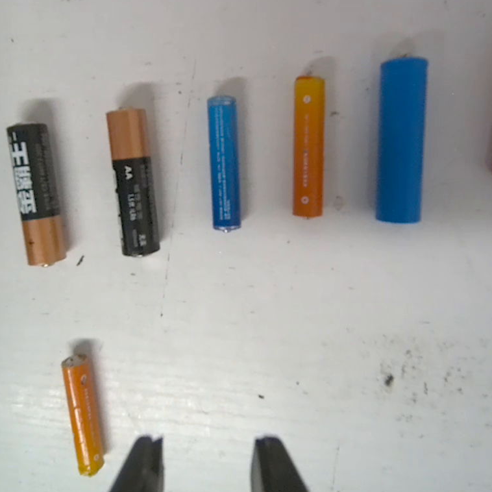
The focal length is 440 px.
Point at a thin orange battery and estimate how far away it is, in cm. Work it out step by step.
Position in the image: (80, 381)
Endpoints: (75, 355), (94, 473)
Apparent size = sqrt((94 - 75)^2 + (473 - 355)^2) = 120 px
Actual size: about 4.6 cm
Distance = focal length * actual size / apparent size = 440 * 4.6 / 120 = 16.9 cm
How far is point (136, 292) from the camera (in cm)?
16.9
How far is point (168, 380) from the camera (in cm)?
17.2
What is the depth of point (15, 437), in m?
0.185
